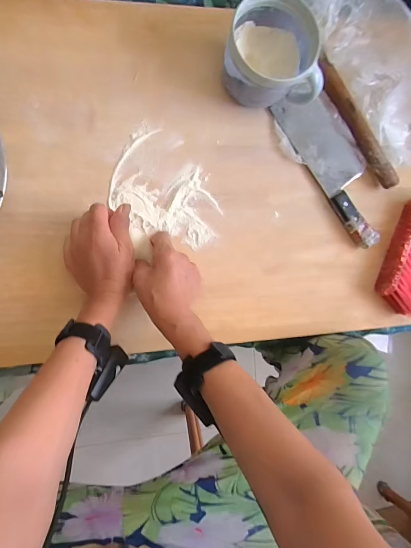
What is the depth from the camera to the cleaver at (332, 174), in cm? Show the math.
Edges: (283, 99), (378, 241)
True size across the line of sight ≈ 27.1 cm
Apparent size = sqrt((378 - 283)^2 + (241 - 99)^2) = 171 px
Focal length ≈ 320 px
Depth = focal length * true size / apparent size = 320 * 27.1 / 171 = 50.7 cm
